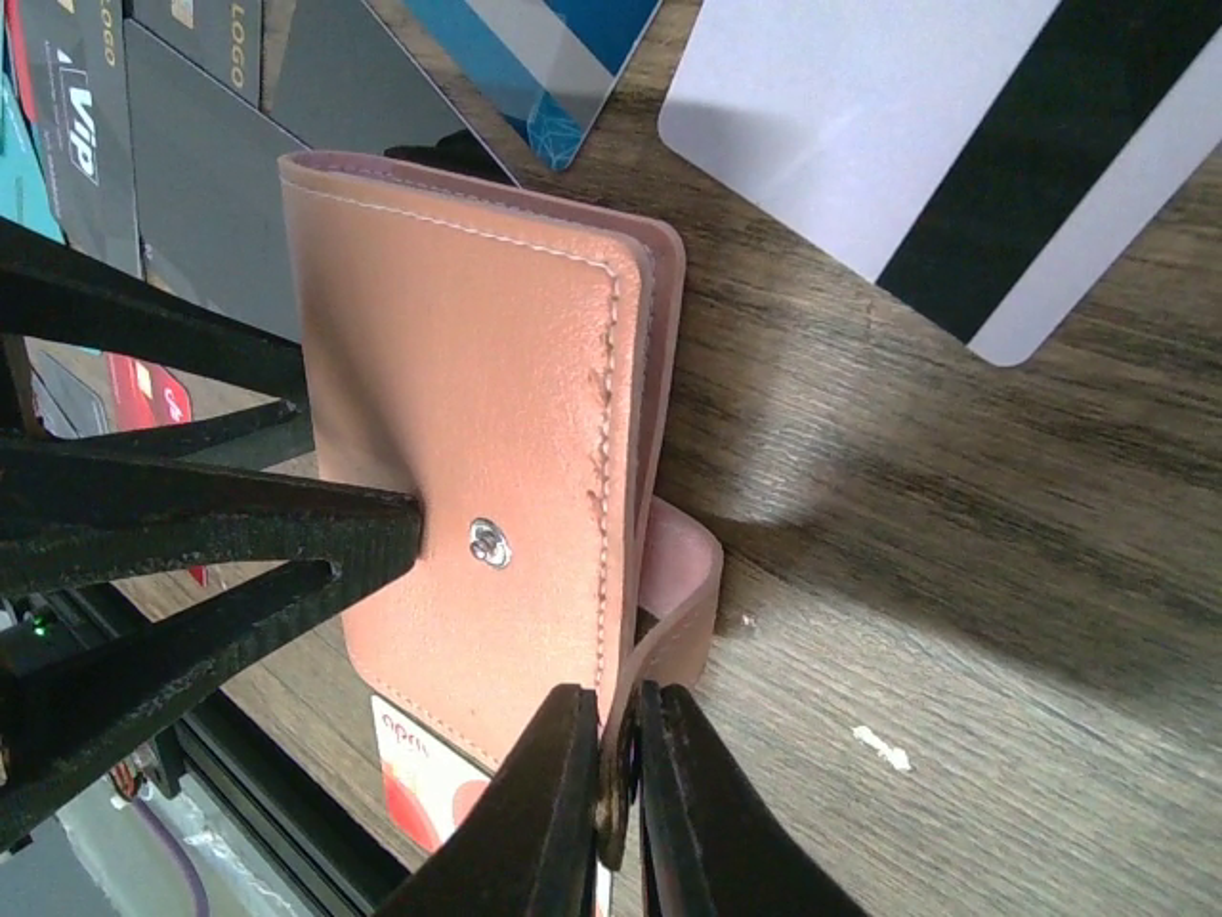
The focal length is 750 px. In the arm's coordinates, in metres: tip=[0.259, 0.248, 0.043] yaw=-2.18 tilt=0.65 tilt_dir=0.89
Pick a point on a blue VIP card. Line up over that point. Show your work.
Blue VIP card: at (548, 58)
Where the gripper would land: (710, 642)
Offset right in the image: about -0.032 m
Offset up in the image: about 0.080 m
Image right, in the arm's axes = (cos(yaw), sin(yaw)) = (cos(-2.18), sin(-2.18)) = (-0.572, -0.820)
Image up, in the arm's axes = (-sin(yaw), cos(yaw)) = (0.820, -0.572)
Move = offset right * image right + offset up * image up = -0.032 * (-0.572, -0.820) + 0.080 * (0.820, -0.572) = (0.084, -0.020) m
Goal = tip + move = (0.259, 0.248) + (0.084, -0.020) = (0.343, 0.228) m
Length of the move = sqrt(0.084^2 + (-0.020)^2) = 0.086 m
Lined up before moving (within 0.02 m)? 0.086 >= 0.02, so no
